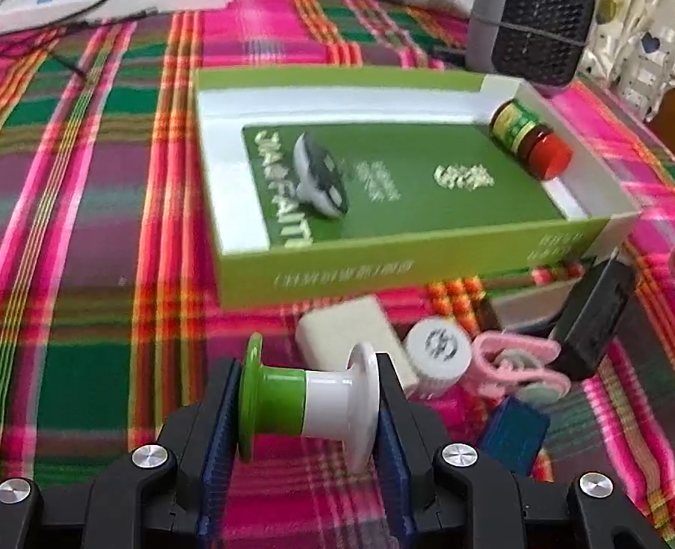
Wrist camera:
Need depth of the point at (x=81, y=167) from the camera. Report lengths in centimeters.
22.2 cm
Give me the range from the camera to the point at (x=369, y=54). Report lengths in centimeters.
35.2 cm
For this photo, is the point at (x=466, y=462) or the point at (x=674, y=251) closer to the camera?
The point at (x=466, y=462)
